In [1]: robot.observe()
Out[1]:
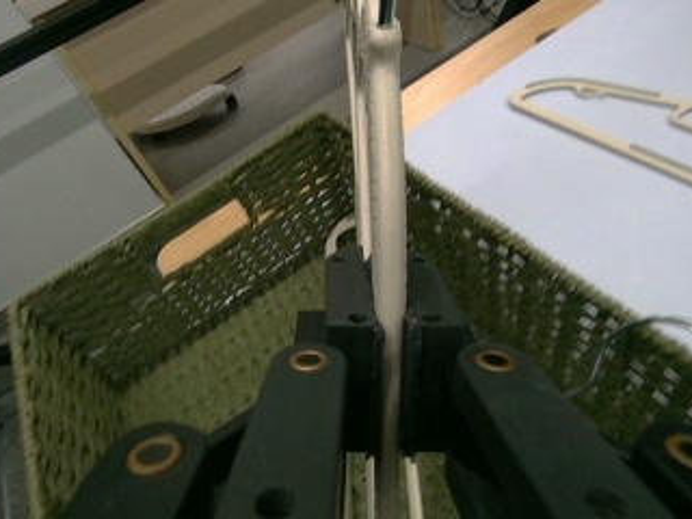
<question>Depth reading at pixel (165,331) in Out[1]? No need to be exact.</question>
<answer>38 centimeters</answer>
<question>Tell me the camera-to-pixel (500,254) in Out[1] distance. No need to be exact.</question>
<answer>25 centimeters</answer>
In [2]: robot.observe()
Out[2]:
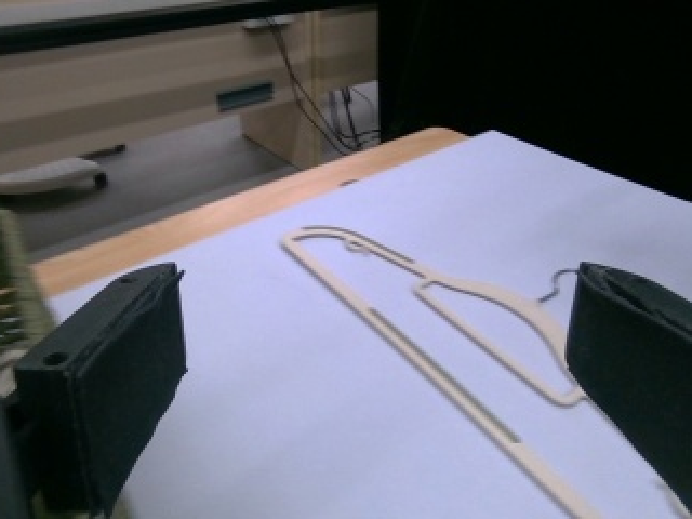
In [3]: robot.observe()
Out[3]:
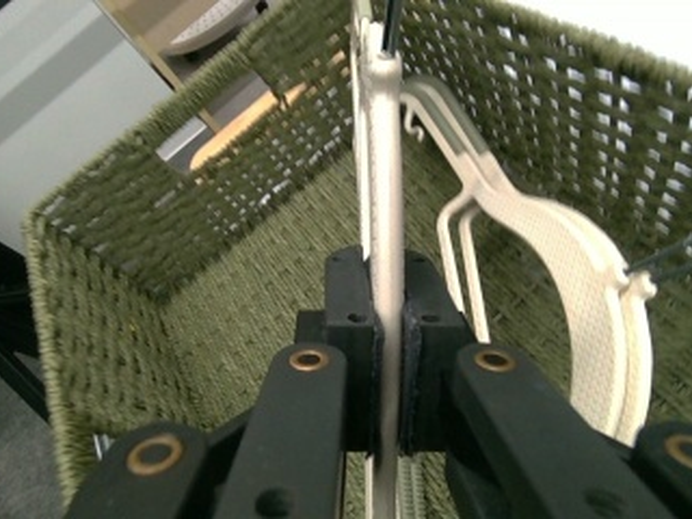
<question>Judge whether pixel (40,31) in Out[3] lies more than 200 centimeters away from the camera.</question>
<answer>Nope</answer>
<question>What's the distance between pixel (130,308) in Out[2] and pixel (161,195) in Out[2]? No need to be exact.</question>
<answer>181 centimeters</answer>
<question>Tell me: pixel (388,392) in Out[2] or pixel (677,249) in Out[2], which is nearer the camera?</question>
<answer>Pixel (388,392) in Out[2]</answer>
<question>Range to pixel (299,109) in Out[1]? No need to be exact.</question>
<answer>177 centimeters</answer>
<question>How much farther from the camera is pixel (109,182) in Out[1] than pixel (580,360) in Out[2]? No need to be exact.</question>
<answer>124 centimeters</answer>
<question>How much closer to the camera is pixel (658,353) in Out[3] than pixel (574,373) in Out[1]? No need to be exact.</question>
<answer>4 centimeters</answer>
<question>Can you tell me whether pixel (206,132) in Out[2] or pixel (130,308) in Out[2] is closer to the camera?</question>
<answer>Pixel (130,308) in Out[2]</answer>
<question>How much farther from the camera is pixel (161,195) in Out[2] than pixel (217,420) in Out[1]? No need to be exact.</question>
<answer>140 centimeters</answer>
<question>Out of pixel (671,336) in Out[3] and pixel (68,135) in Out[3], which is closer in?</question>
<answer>Pixel (671,336) in Out[3]</answer>
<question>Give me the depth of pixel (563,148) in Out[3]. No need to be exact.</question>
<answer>23 centimeters</answer>
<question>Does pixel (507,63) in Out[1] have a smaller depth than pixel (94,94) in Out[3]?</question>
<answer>Yep</answer>
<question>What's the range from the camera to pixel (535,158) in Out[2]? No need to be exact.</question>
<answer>63 centimeters</answer>
